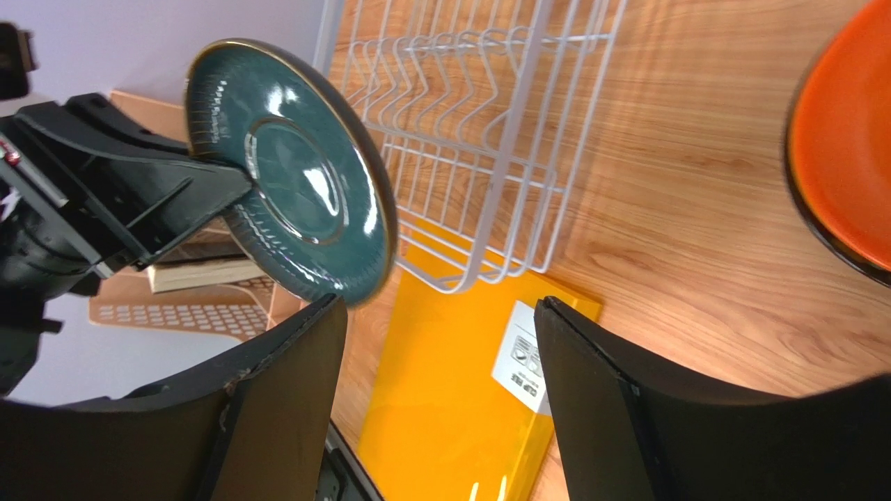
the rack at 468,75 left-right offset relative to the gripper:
Right 2.9 cm.
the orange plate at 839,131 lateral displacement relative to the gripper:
Right 19.2 cm.
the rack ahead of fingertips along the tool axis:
33.8 cm.
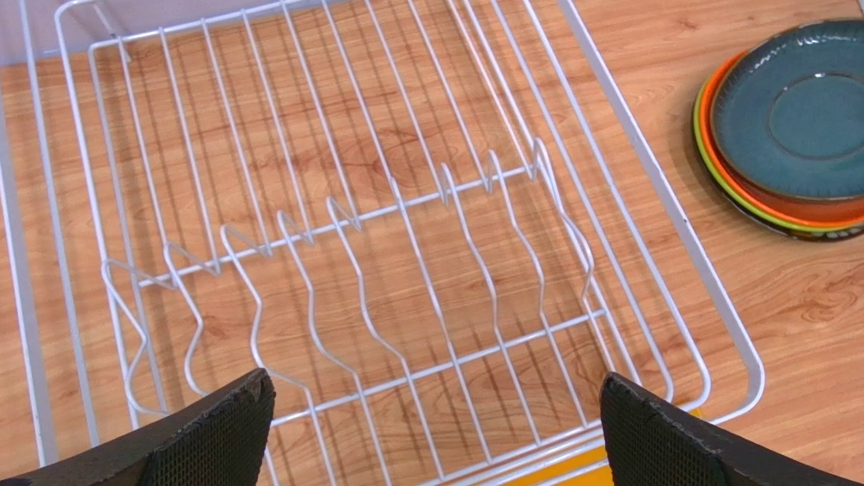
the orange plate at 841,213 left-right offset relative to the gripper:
Right 26.8 cm.
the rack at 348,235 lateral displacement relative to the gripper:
Left 6.3 cm.
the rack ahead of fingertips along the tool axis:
20.8 cm.
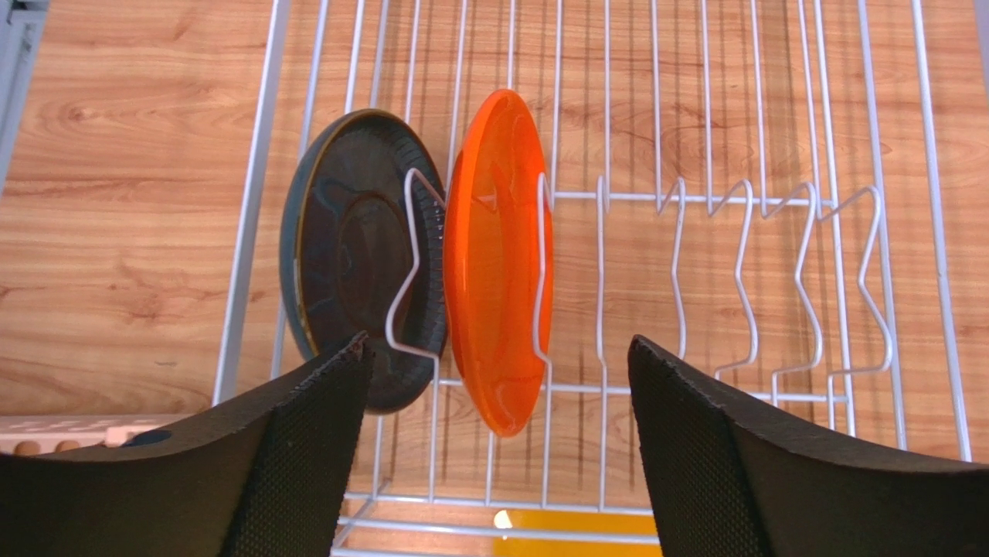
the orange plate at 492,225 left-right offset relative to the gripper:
Left 0.3 cm.
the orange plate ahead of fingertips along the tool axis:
5.7 cm.
